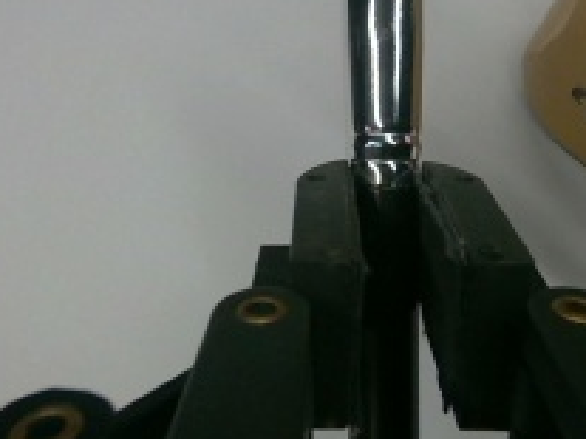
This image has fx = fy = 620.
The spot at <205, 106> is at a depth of 0.204 meters.
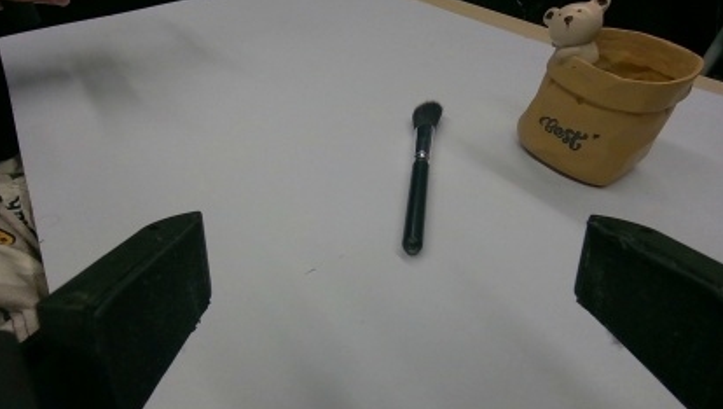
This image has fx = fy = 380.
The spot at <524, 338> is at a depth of 0.183 meters.
